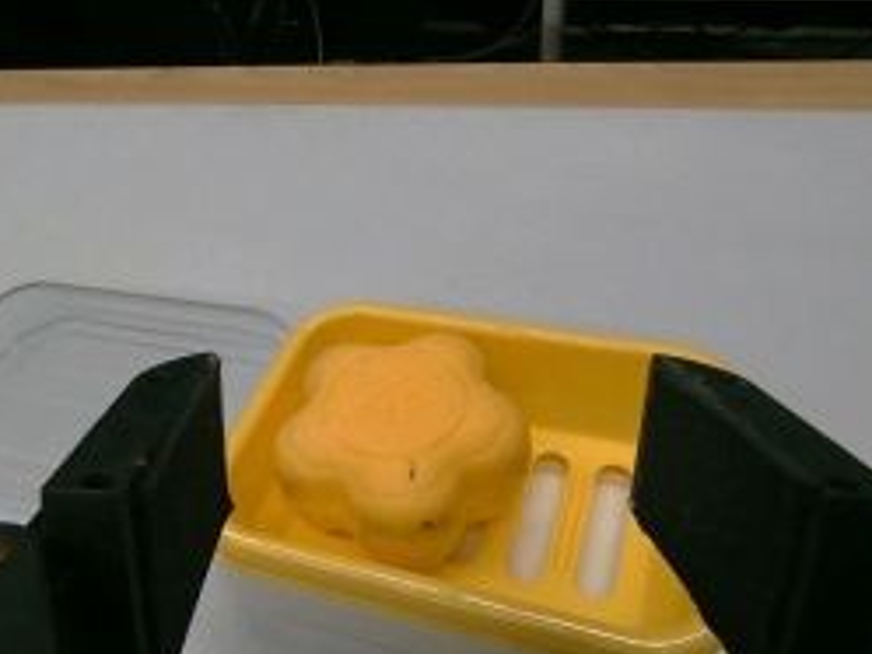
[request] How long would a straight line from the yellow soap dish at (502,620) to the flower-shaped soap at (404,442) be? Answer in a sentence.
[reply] The flower-shaped soap lies at a distance from the yellow soap dish of about 4.6 cm.
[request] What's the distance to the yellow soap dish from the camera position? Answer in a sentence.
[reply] The range from the camera to the yellow soap dish is 15.8 cm.
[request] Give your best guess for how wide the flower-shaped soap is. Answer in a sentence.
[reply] The flower-shaped soap has a width of 6.0 cm.
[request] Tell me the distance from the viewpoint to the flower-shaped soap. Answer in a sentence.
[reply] The estimated depth of the flower-shaped soap from the camera is 18.1 cm.
